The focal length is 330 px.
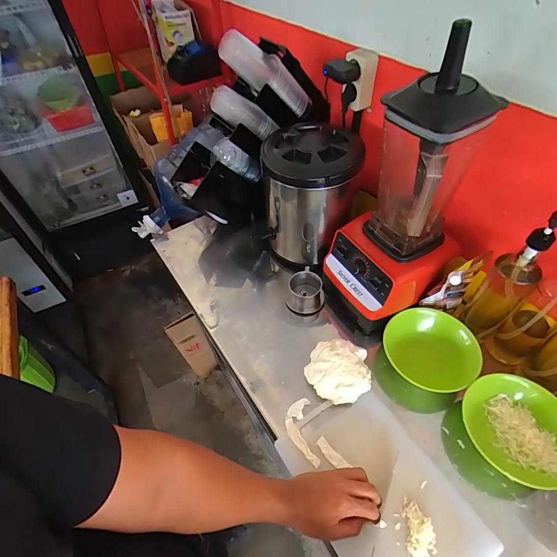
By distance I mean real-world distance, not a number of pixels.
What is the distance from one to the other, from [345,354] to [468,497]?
0.282m

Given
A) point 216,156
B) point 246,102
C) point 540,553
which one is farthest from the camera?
point 216,156

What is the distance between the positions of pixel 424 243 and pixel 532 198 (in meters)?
0.184

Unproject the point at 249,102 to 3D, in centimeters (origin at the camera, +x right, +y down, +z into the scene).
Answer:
(-6.5, -39.1, 74.1)

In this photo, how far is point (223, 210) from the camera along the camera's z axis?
3.013ft

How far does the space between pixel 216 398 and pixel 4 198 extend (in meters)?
1.198

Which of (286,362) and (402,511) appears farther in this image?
(286,362)

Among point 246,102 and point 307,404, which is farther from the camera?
point 246,102

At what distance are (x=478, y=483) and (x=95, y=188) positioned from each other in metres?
1.801

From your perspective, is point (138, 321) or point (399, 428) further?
point (138, 321)

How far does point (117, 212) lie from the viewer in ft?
5.675

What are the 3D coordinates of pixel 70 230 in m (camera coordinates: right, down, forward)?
(-1.030, -0.238, 1.649)

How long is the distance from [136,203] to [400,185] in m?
1.473

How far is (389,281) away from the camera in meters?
0.619

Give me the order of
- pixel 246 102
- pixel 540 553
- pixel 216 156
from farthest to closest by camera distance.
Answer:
pixel 216 156, pixel 246 102, pixel 540 553

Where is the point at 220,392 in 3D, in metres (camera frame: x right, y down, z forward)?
(-0.253, 0.493, 1.446)

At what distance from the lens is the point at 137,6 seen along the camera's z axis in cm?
88.5

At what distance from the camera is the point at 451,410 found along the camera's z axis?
0.650 meters

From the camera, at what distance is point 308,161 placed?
2.153 ft

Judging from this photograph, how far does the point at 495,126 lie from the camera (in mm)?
512

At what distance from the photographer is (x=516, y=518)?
1.675 ft

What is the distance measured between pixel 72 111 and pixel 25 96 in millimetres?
242

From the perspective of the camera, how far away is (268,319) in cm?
75.7
